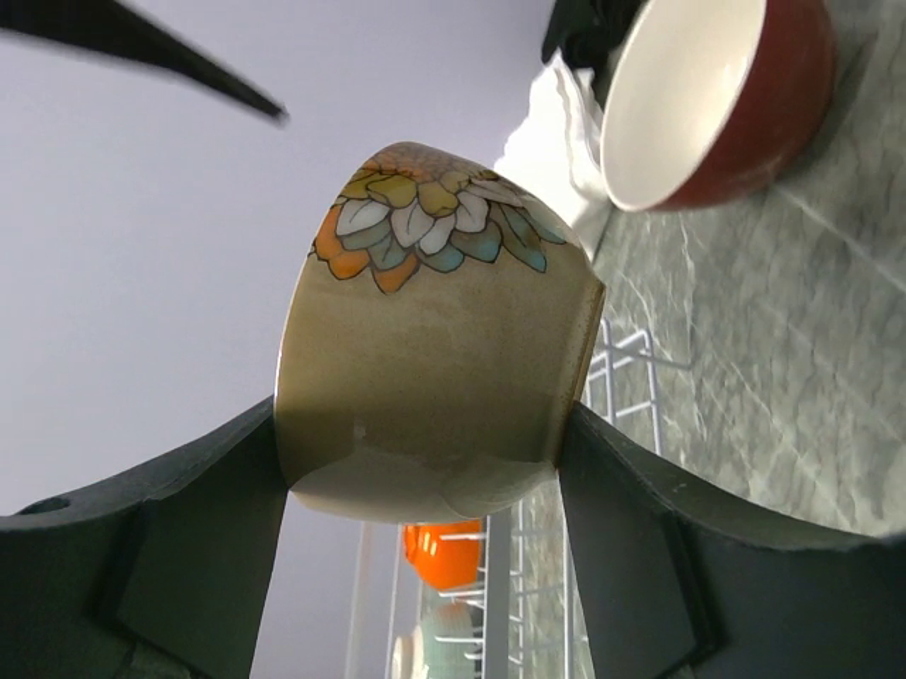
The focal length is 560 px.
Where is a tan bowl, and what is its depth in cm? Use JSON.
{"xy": [445, 311], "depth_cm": 11.9}
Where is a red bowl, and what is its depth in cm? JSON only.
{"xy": [684, 81], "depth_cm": 29.1}
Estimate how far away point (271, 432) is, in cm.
12.6
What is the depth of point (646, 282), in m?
0.353
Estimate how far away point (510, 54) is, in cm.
59.3
